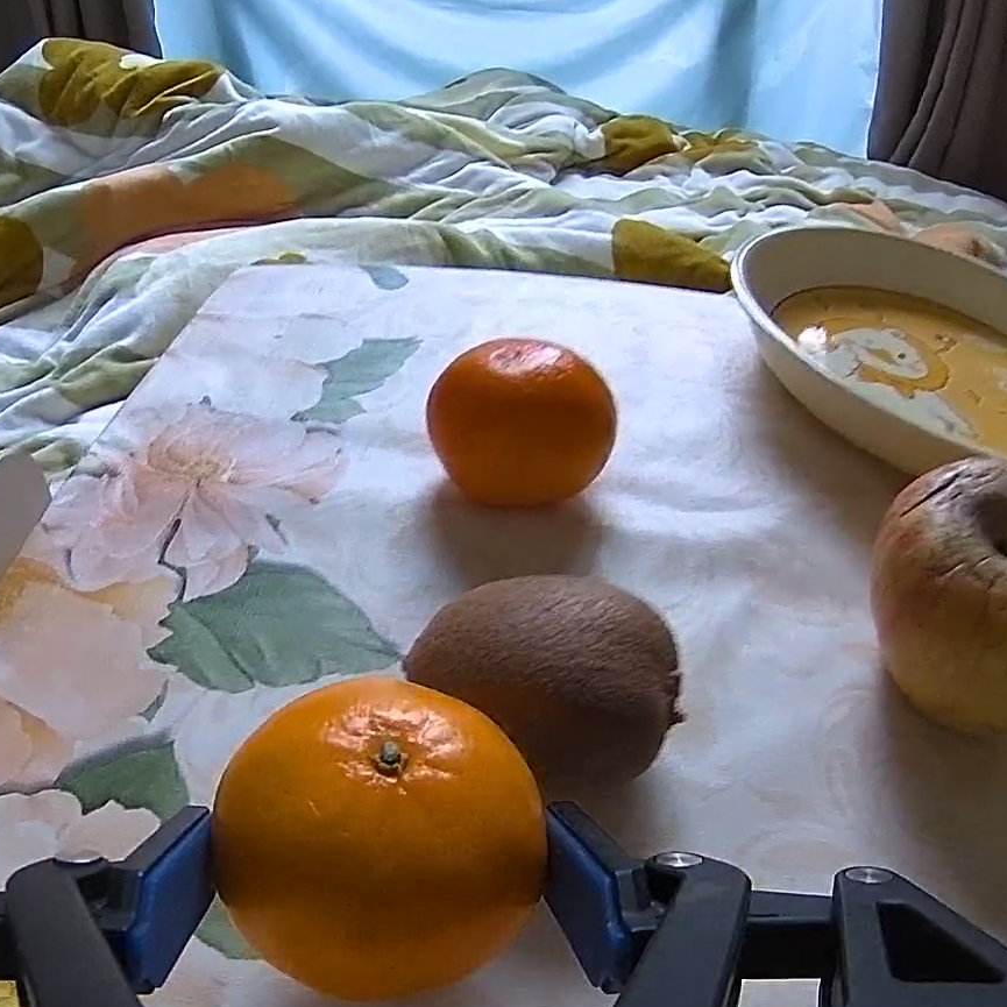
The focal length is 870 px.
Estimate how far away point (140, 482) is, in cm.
28.5
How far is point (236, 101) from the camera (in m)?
0.860
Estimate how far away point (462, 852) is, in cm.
12.2
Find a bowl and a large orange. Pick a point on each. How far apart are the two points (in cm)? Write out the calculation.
Bowl: at (788, 261), depth ~ 33.7 cm
Large orange: at (375, 823), depth ~ 12.2 cm
Offset across the image ~ 26.8 cm
Depth offset = 33.7 - 12.2 = 21.5 cm
Straight-line distance = sqrt(offset across the image**2 + depth offset**2) = sqrt(26.8**2 + 21.5**2) = 34.4 cm
